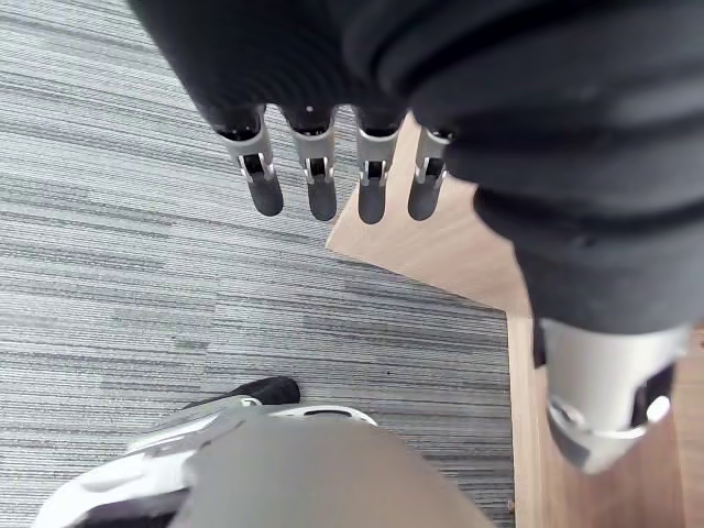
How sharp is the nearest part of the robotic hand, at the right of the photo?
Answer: Blurry and out of focus
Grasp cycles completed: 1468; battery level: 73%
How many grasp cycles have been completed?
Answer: 1468 grasp cycles have been completed.
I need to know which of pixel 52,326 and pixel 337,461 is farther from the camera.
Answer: Pixel 52,326
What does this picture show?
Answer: A black and grey robotic hand is seen close up above a striped carpet, with light wooden surfaces and a grey and white object nearby.
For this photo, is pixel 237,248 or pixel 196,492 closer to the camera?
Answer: Pixel 196,492
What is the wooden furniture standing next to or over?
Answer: The wooden furniture is over a grey striped carpet.
